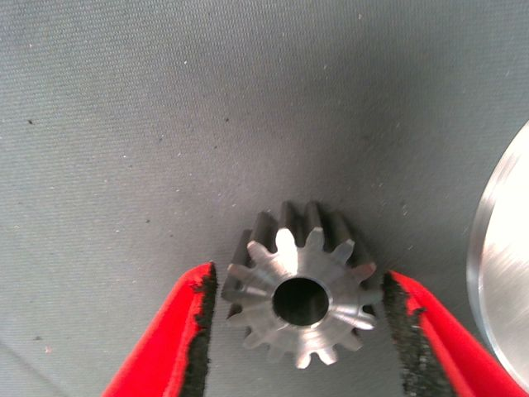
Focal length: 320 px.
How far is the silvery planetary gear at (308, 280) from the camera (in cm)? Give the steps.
Actual size ≈ 4.6 cm
Edges: (272, 360), (339, 215)
Size in the image = √((339 - 272)² + (360 - 215)²) = 160 px
Depth = focal length × actual size / size in the image = 320 × 4.6 / 160 = 9.2 cm
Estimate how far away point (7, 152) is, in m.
0.104
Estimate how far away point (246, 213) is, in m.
0.105
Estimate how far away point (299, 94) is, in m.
0.094
